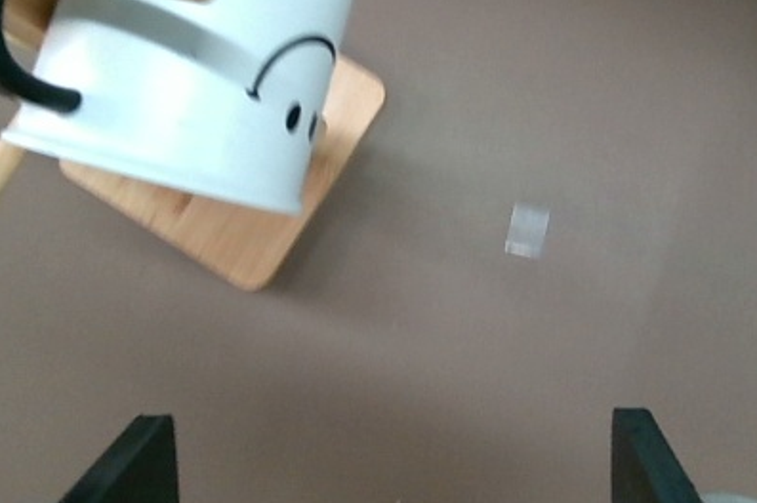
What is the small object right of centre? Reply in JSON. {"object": "small translucent strip, possibly tape"}
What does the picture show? A white container with a simple face drawn on it and a black handle sits by a light wooden board on a brownish surface, with a small clear strip nearby and two dark gripper fingers at the bottom edge.
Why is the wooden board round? The board isn't round; it has straight sides and rounded corners.
vertical offset of the point seen at column 182, row 46 from the tool axis in the gripper's own frame, in cm? Tell me briefly. It's 8.7 cm up.
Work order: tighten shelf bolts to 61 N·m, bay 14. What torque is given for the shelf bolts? The shelf bolts are to be tightened to 61 N·m.
